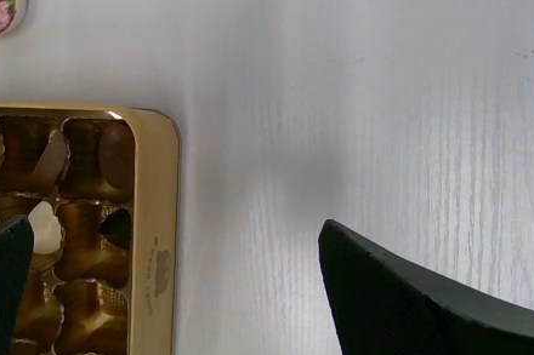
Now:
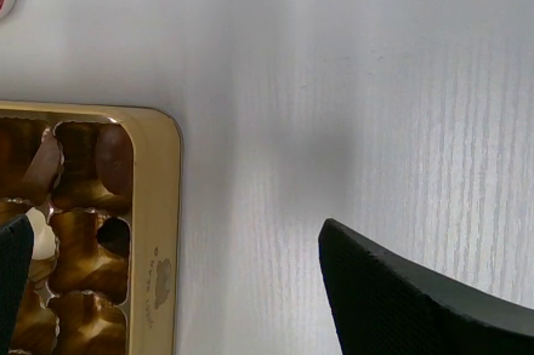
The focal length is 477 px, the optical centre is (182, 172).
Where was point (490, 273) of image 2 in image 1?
[469, 257]
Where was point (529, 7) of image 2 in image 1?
[493, 12]
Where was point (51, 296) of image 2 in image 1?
[57, 283]
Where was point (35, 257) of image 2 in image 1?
[39, 252]
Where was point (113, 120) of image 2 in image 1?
[116, 116]
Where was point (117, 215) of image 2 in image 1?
[119, 204]
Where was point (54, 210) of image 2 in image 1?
[60, 200]
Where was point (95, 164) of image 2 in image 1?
[98, 160]
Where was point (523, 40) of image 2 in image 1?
[489, 41]
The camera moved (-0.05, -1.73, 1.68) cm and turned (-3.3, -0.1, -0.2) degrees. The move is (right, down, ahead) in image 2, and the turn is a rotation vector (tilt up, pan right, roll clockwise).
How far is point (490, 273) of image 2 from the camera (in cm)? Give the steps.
In image 1: (469, 257)
Lens distortion: small
Without the rotation = (469, 257) rotated by (3.3, 0.1, 0.2) degrees = (467, 230)
Parallax in y = 230 - 273 = -43 px
Pixels from centre = 230 - 172 = 58 px
Depth = (focal length · move down - pixels from centre · move ahead) / parallax = (477 · (-1.73) - 58 · 1.68) / (-43) = (-825.21 - 97.44) / (-43) = -922.65 / (-43) = 21.5 cm
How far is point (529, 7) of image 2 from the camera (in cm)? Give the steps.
In image 1: (493, 12)
Lens distortion: too large to triangulate
Depth ≈ 19.8 cm
